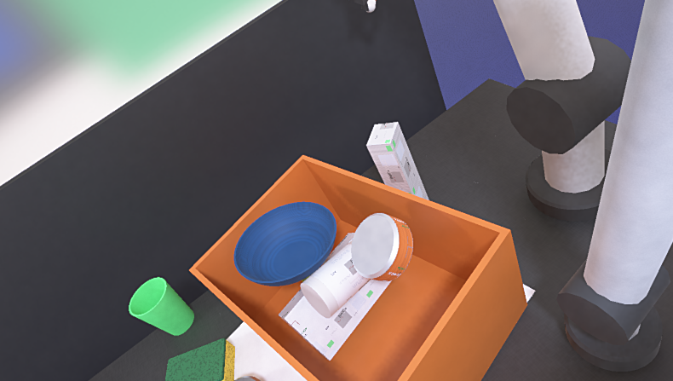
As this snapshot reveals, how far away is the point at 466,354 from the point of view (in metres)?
0.497

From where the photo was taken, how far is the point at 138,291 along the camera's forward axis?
2.626 ft

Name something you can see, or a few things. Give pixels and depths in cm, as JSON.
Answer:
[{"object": "can", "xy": [382, 247], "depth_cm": 54.0}, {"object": "box", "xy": [394, 159], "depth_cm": 65.1}, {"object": "bowl", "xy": [285, 244], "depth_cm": 68.6}, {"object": "bottle", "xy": [333, 283], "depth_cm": 57.5}]

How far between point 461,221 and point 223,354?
438mm

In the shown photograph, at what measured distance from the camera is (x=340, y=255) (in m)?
0.607

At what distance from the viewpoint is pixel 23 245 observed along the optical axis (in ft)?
2.907

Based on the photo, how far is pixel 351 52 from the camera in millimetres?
1031

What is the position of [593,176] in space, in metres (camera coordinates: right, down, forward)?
(0.369, -0.021, 0.619)

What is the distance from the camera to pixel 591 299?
0.435 meters

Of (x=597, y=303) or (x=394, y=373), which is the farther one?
(x=394, y=373)

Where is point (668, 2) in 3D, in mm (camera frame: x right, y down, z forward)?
(163, -92, 210)

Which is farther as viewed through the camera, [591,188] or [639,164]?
[591,188]

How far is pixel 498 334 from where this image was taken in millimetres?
549

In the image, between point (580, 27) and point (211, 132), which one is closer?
point (580, 27)

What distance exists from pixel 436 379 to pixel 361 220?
34.5cm

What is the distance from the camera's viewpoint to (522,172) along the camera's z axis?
0.751 metres

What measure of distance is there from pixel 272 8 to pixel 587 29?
2.126 m

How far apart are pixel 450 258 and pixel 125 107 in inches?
26.45
